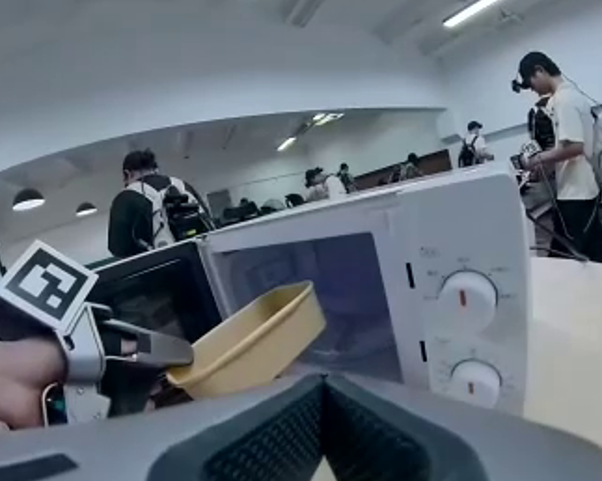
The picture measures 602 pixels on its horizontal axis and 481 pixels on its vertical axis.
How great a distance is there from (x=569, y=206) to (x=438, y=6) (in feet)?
11.924

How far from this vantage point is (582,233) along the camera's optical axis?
3.456 ft

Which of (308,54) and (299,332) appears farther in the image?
(308,54)

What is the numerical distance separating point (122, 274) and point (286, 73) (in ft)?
11.125

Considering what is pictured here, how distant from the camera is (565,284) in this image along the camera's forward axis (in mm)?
401

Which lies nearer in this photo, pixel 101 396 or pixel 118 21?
pixel 101 396

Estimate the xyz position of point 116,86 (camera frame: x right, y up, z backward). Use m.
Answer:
(-1.861, 1.492, -2.348)

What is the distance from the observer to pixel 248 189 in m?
5.012

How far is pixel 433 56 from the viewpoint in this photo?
407.2 cm

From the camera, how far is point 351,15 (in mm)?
3173

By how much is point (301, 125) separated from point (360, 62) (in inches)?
70.45

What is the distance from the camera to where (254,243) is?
1.141 feet

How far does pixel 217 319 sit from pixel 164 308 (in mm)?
82

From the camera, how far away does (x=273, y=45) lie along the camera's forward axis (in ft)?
9.768

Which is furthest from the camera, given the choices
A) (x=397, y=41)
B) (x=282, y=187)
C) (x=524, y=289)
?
(x=282, y=187)

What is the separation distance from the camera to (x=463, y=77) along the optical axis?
12.520 feet

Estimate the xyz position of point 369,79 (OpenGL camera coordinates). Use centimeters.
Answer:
(94.5, 229.2, -355.7)

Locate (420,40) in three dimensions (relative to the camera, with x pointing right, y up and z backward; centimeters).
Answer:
(190.1, 330.6, -374.9)

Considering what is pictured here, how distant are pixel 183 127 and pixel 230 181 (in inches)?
84.57

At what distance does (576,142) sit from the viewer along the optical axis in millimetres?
943

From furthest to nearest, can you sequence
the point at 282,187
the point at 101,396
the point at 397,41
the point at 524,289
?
the point at 282,187 > the point at 397,41 > the point at 101,396 > the point at 524,289

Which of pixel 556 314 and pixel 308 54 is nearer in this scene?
pixel 556 314

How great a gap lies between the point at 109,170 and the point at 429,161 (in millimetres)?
5690
